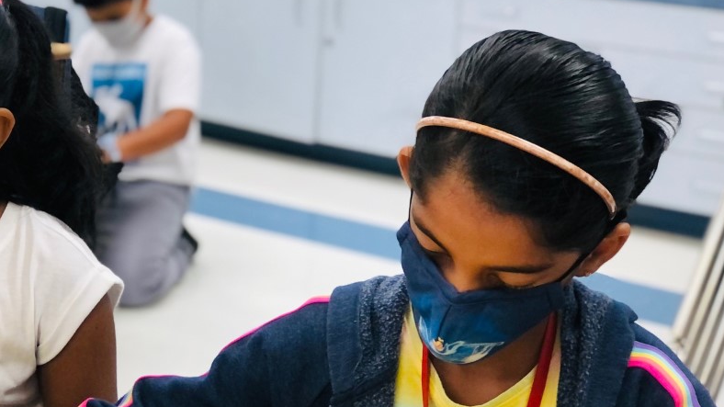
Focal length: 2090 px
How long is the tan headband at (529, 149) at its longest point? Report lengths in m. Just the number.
0.14
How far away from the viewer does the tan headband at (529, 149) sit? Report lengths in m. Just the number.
1.37
